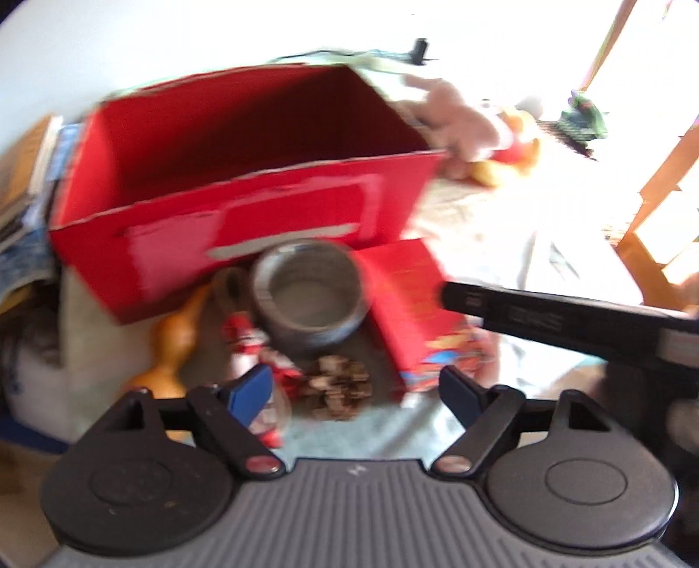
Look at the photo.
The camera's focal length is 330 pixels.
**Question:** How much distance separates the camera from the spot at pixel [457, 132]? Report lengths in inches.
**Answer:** 14.8

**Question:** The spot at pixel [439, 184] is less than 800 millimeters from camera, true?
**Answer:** Yes.

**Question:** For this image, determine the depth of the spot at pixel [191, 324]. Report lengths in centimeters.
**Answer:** 21.2

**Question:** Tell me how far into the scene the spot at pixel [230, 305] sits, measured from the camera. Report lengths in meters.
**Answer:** 0.234

